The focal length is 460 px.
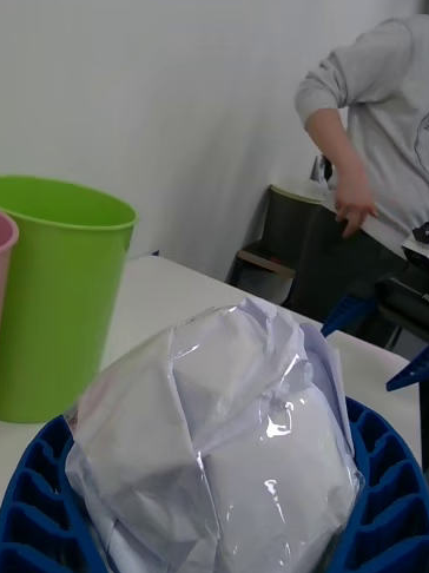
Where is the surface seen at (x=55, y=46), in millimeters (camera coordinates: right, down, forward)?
(-205, -310, 582)

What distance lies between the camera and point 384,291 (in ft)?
1.918

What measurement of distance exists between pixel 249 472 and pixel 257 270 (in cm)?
168.1

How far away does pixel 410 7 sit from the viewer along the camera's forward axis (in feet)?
10.664

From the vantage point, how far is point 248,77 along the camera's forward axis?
1.168m

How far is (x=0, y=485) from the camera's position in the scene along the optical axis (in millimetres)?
416

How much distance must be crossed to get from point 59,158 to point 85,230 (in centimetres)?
31.2

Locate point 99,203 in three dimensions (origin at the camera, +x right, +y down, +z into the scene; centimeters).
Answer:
(-13.5, -9.8, 54.4)

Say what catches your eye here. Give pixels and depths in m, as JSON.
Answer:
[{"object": "trash", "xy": [218, 454], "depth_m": 0.090}]

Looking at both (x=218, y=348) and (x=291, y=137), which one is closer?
(x=218, y=348)

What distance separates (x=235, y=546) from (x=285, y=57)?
1.495 metres

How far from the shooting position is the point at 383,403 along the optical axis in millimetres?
702

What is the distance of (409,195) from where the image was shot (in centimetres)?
110.8

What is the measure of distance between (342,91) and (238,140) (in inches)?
13.38

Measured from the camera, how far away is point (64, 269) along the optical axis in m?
0.421

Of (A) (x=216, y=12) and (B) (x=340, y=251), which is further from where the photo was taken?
(B) (x=340, y=251)

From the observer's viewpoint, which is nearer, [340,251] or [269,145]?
[340,251]

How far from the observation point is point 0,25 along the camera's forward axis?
0.501 metres
